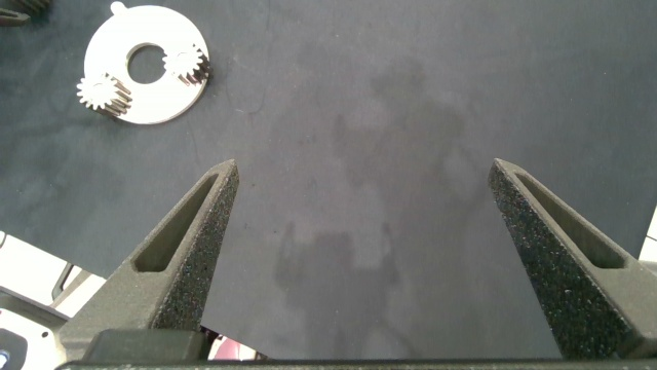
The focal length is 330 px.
**Has the spot at <118, 103> got more than 19 cm of space between it and the camera? True or false?**
True.

**I want to know how far the spot at <334, 23> is from the camera.**
38.9 cm.

**Depth of the spot at <265, 181> from the viewer?**
36.8 cm.

**Estimate, in the real 3D scene, the distance from the spot at <354, 299> to the spot at <360, 324>.**
2.6 cm.

**Guess how far the spot at <354, 299> is from the lens.**
35.6 cm.

**how far apart the spot at <591, 78> and the spot at <569, 141>**
8.2 cm.

**Would you say the spot at <360, 324> lies more than 80 cm from where the camera is? True or false?**
False.

